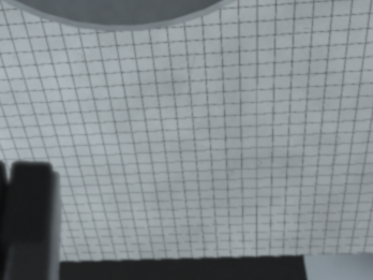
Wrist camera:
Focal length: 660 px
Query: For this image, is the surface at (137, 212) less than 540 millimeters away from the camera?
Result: yep
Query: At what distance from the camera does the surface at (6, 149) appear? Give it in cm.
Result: I'd say 37.5 centimeters.
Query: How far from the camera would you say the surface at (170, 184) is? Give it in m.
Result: Looks like 0.396 meters.
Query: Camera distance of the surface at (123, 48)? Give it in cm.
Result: Depth: 32.4 centimeters.
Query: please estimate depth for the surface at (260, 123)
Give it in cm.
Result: Its depth is about 36.1 centimeters.
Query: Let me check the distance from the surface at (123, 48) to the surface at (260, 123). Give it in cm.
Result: ~8.8 centimeters
